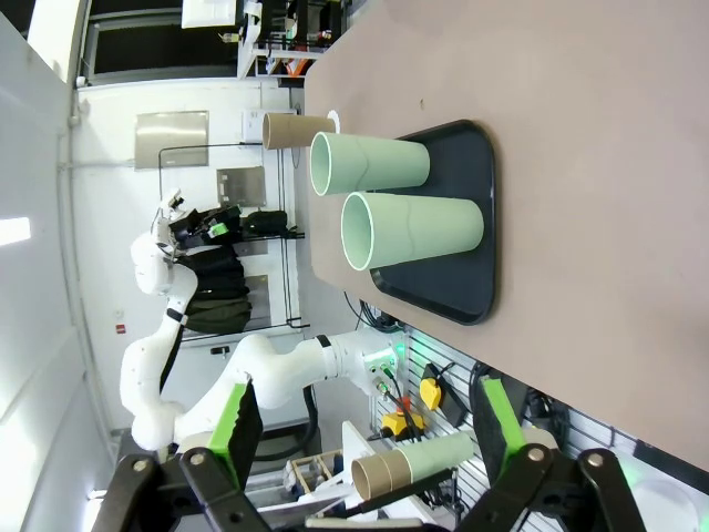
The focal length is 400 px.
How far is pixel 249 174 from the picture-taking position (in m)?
3.963

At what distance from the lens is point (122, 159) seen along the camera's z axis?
3563mm

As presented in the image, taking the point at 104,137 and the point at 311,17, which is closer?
the point at 311,17

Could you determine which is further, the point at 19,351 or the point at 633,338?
the point at 19,351

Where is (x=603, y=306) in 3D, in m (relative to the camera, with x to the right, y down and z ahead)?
(0.232, 0.028, 0.329)

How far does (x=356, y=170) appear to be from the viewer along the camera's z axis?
50.9 cm

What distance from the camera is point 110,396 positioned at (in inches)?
153.03

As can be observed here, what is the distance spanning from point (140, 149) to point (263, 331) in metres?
2.332

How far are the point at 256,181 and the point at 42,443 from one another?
3224 millimetres

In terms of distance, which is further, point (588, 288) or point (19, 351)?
point (19, 351)

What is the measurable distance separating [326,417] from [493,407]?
14.227ft

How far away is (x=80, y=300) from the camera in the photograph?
3585 mm

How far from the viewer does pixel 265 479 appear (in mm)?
3608

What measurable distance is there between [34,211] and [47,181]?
0.407m

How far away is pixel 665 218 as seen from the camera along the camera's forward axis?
0.849ft

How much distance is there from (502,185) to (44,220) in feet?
13.071

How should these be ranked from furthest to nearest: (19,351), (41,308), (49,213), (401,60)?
(49,213), (41,308), (19,351), (401,60)

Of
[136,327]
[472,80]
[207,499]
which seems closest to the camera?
[207,499]

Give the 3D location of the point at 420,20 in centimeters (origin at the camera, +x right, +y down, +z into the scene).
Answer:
(9.7, -39.0, 52.2)

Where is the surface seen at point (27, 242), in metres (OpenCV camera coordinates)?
(-2.767, -0.288, 2.555)

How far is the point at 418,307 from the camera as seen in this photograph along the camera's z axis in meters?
0.645

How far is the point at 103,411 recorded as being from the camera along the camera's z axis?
383.4 centimetres

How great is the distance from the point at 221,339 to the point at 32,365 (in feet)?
6.432
